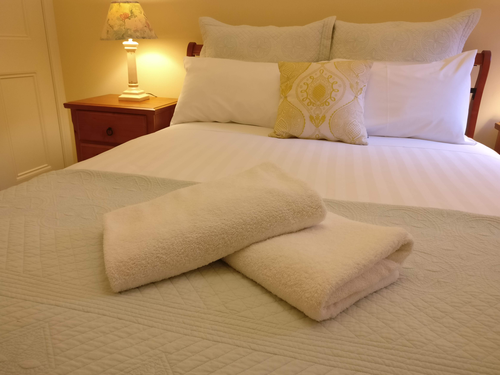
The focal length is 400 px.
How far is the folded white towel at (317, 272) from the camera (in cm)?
83.0
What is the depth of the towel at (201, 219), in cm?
83.5
